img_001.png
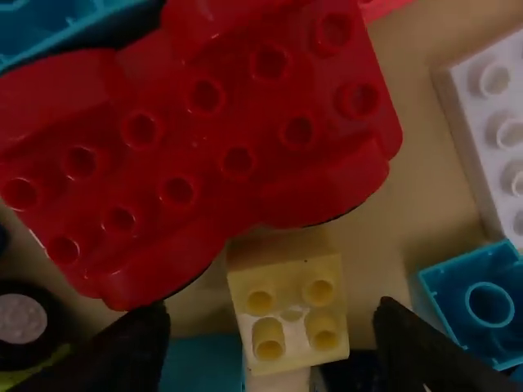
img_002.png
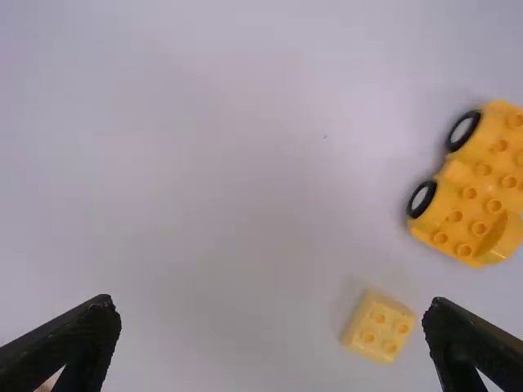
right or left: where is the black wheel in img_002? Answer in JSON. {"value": "right"}
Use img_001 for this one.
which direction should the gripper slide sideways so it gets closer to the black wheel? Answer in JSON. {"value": "left"}
